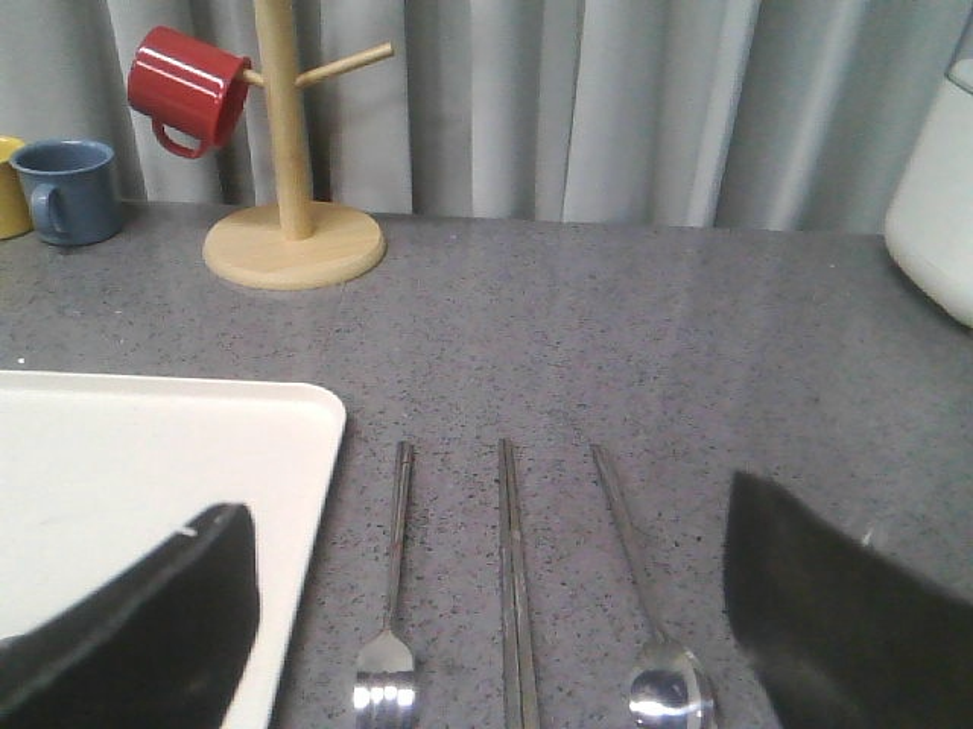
If I exchange the positions of the spoon at 671,694 and the fork at 383,697, which way does the fork at 383,697 travel in this photo, left or right? Right.
After rotating the image 180 degrees, does the spoon at 671,694 appear to the left of the fork at 383,697? Yes.
